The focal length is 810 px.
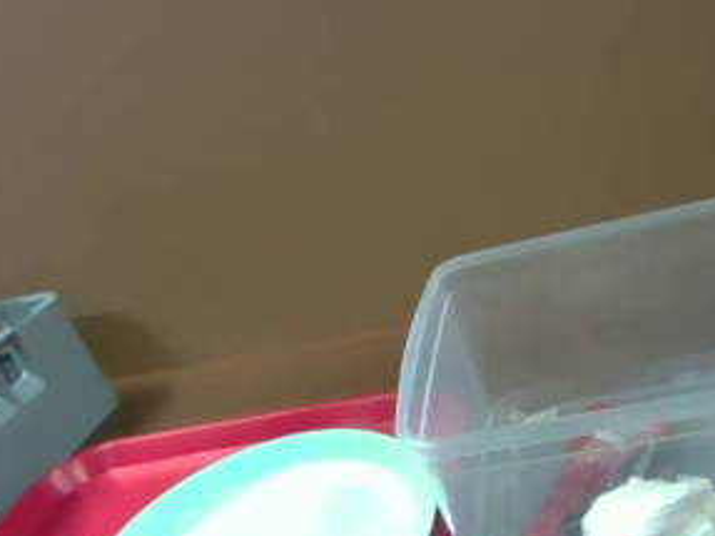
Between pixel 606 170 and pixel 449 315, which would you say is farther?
pixel 606 170

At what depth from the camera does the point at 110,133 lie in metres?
0.638

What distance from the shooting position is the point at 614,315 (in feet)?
1.418

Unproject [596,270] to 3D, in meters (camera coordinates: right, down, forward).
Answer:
(0.128, 0.001, 0.422)

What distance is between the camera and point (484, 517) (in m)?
0.300

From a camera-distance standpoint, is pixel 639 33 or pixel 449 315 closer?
pixel 449 315

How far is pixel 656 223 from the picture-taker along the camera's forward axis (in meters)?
0.407

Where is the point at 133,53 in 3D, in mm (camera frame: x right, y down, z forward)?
(-157, -152, 611)

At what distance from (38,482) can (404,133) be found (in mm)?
351

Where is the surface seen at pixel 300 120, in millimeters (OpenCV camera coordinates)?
(-39, -106, 602)

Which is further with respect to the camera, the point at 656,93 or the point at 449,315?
the point at 656,93

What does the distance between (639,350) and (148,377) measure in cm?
42.8

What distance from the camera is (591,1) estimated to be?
0.528 m

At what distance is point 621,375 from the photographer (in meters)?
0.448

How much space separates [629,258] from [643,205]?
17.0cm

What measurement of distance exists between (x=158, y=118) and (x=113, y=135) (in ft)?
0.132

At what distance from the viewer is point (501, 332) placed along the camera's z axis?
17.39 inches

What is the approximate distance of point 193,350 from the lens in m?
0.698

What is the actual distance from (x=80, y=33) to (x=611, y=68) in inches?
14.79

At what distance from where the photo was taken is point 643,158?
55.7 centimetres

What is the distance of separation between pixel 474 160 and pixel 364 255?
0.114 metres

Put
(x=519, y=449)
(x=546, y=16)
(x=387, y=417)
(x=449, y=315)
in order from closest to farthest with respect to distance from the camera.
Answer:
(x=519, y=449), (x=449, y=315), (x=387, y=417), (x=546, y=16)

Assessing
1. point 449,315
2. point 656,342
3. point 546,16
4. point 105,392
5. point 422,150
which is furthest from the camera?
point 105,392
